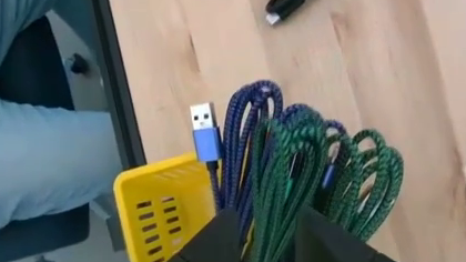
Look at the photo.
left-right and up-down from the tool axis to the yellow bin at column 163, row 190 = 56 mm left and 43 mm down
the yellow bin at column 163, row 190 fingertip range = 135 mm
